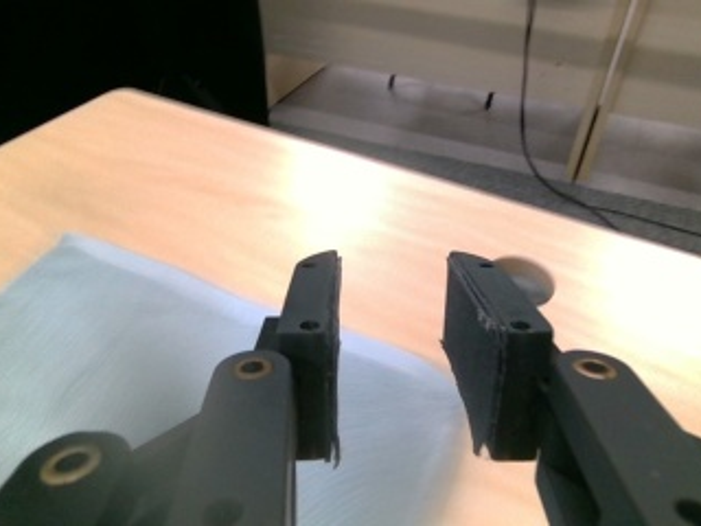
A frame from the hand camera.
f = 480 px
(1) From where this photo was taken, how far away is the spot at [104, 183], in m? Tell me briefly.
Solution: 0.46 metres from the camera.
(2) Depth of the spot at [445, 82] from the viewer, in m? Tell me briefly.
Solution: 1.50 metres, roughly.
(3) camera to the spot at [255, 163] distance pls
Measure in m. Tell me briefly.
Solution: Maybe 0.47 metres.
